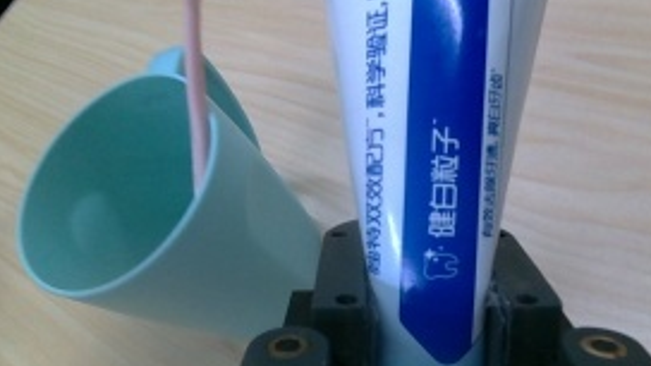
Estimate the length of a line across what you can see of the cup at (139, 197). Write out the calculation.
Real span ≈ 10.8 cm
Opposite edges: (80, 113), (236, 333)
Apparent span = √((236 - 80)² + (333 - 113)²) = 270 px
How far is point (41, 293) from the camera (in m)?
0.315
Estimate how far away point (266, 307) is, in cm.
22.0
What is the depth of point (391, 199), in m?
0.077
